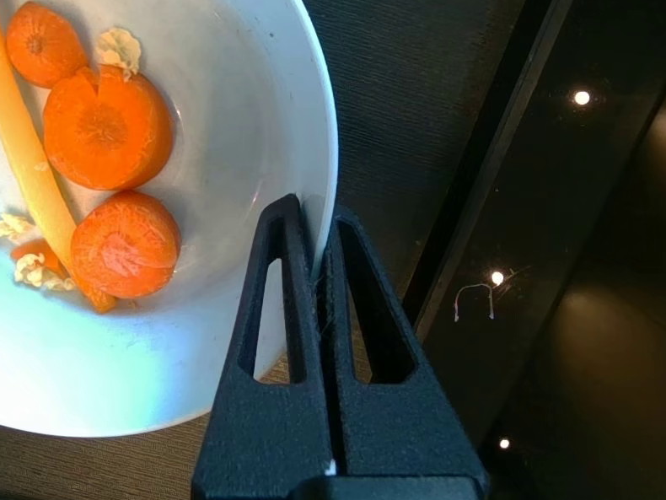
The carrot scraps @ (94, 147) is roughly 3.4 centimetres across.
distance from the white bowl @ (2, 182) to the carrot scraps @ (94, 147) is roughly 3.2 centimetres
